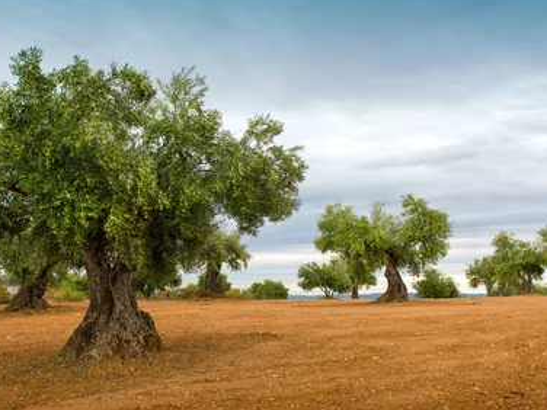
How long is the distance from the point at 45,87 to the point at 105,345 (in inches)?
246

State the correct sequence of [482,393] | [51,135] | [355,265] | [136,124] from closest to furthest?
[482,393]
[51,135]
[136,124]
[355,265]

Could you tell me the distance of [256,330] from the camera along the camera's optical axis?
19084mm

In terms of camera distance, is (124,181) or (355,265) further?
(355,265)

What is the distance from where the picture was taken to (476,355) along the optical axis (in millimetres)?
12618

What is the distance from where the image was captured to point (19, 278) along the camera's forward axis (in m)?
31.6

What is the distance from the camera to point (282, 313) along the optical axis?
93.7ft

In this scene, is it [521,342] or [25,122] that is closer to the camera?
[25,122]

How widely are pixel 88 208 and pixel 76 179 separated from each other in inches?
28.0

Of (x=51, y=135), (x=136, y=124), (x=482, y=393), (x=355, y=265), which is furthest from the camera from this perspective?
(x=355, y=265)

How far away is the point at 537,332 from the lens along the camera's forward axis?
16518 millimetres

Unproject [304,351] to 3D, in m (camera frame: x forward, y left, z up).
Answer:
(13.90, -0.81, -3.88)

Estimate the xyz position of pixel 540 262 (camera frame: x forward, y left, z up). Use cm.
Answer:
(5096, -2491, -541)

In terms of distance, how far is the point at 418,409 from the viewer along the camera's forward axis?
8.14m

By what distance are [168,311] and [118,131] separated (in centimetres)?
2018

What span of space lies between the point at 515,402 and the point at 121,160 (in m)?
8.56

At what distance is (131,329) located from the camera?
42.4 feet

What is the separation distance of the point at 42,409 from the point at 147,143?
651cm

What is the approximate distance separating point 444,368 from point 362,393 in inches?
111

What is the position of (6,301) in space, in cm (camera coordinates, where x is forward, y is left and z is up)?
(4366, 2324, -842)

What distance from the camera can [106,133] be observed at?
36.6 ft

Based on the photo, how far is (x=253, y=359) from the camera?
41.8ft

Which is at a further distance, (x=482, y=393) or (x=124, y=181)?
(x=124, y=181)
